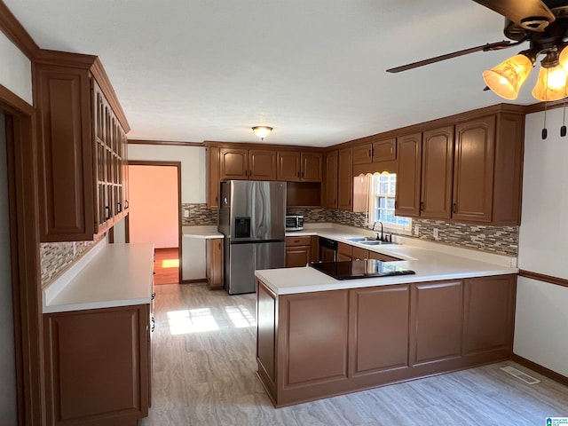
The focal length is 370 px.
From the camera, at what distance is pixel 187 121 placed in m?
3.74

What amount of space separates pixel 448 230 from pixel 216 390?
275 centimetres

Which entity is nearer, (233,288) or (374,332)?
(374,332)

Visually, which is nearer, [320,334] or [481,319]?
[320,334]

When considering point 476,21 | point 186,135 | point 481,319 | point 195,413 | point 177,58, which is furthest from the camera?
point 186,135

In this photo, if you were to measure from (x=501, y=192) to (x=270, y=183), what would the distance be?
301 cm

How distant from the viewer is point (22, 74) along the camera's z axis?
1.80 meters

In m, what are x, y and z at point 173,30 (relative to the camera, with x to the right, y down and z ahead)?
(-0.49, -0.81, 1.63)

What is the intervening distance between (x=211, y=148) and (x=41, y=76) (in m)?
3.38

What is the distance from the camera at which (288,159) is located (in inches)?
225

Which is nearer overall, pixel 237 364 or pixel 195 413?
pixel 195 413

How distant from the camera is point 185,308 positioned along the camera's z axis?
4629 mm

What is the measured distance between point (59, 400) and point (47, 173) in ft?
4.33

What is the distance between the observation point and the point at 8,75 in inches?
63.9

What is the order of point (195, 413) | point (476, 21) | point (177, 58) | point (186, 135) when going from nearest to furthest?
point (476, 21) → point (177, 58) → point (195, 413) → point (186, 135)

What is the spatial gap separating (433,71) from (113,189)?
2.56 metres

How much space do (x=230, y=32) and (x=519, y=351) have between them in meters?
3.41

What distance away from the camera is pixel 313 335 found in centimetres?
260

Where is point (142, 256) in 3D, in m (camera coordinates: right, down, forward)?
(-1.47, 0.45, 3.82)

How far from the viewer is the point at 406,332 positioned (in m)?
2.87

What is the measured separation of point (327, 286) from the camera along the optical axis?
2.58 m

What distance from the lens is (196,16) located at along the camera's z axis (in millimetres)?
1497

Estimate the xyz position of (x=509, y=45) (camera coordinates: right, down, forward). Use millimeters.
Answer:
(746, -552, 1212)
